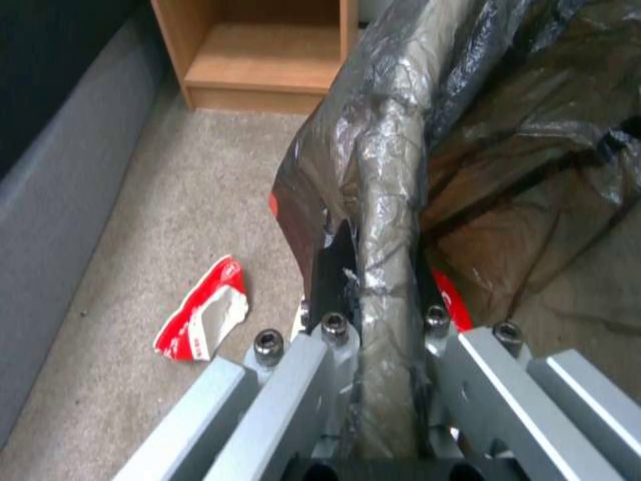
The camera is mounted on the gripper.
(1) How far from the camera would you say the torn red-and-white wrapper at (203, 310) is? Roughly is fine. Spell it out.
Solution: four hundred eighty-seven millimetres
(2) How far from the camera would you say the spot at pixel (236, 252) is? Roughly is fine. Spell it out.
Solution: six hundred twenty millimetres
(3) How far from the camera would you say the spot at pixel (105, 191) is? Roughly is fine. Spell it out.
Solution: six hundred fifty-seven millimetres
